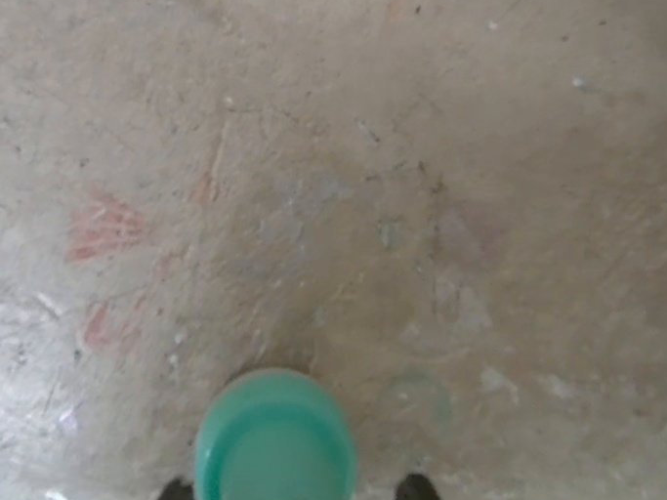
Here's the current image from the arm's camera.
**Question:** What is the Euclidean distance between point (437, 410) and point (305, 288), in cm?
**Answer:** It comes to 3.3 cm.

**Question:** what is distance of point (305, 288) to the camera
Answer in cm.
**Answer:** 11.8 cm from the camera.

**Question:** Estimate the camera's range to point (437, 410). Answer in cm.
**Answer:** Point (437, 410) sits about 12.8 cm away.

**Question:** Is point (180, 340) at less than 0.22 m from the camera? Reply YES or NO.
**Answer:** YES

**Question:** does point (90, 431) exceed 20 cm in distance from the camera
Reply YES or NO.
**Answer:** NO

